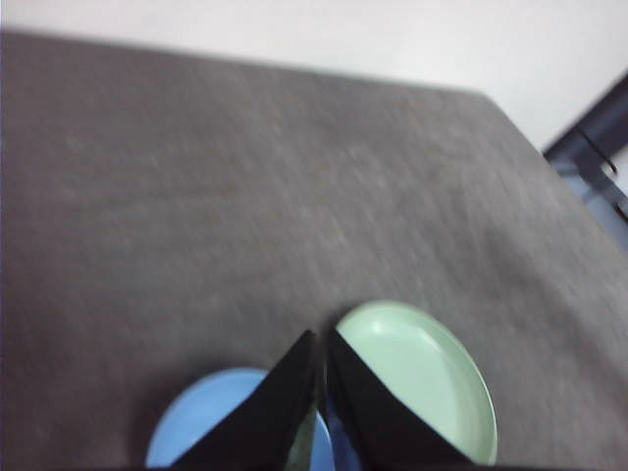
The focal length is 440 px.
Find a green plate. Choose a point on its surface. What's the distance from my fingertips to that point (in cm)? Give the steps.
Where the fingertips would meet: pixel (324, 343), depth ≈ 12.3 cm
Green plate: pixel (410, 350), depth ≈ 49.8 cm
Forward = object depth - fingertip depth = 49.8 - 12.3 = 37.5 cm
Right of the fingertips ≈ 9.9 cm
Down from the fingertips ≈ 9.9 cm
Distance = sqrt(forward^2 + right^2 + down^2) = sqrt(37.5^2 + 9.9^2 + 9.9^2) = 40.0 cm
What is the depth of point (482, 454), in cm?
45.3
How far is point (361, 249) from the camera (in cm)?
57.5
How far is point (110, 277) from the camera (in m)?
0.405
